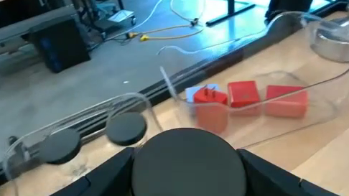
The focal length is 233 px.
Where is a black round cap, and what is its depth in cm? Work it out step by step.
Pixel: (188, 174)
Opposite edges: (131, 186), (246, 186)
Span in pixels = 246 − 131 = 115 px
True span ≈ 4.3 cm
Distance from the camera = focal length × true span ÷ span in pixels = 233 × 4.3 ÷ 115 = 8.7 cm
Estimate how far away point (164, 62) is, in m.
2.321
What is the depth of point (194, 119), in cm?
37.7
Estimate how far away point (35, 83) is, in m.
2.472
